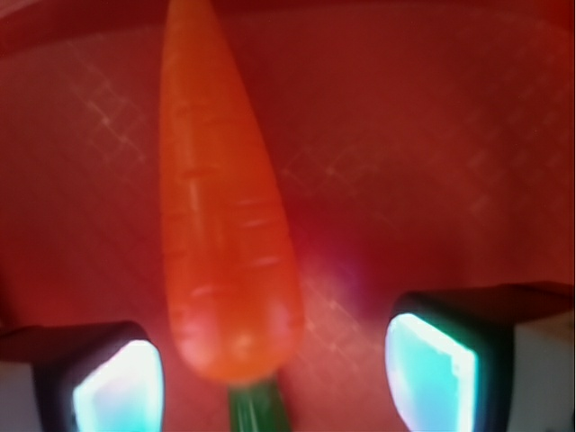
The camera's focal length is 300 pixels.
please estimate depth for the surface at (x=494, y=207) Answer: 0.076 metres
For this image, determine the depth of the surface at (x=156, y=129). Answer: 0.083 metres
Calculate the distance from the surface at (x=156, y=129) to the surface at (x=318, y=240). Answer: 0.055 metres
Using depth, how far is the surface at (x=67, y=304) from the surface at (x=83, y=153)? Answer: 0.047 metres
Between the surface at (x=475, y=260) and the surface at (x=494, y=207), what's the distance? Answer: 0.015 metres
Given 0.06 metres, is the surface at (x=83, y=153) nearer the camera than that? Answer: no
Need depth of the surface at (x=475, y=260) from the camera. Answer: 0.077 metres
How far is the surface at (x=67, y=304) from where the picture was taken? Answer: 0.089 metres
